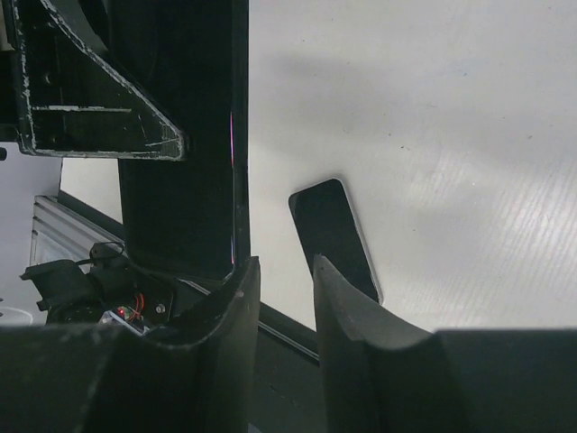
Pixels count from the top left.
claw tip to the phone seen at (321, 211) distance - 23.7 centimeters.
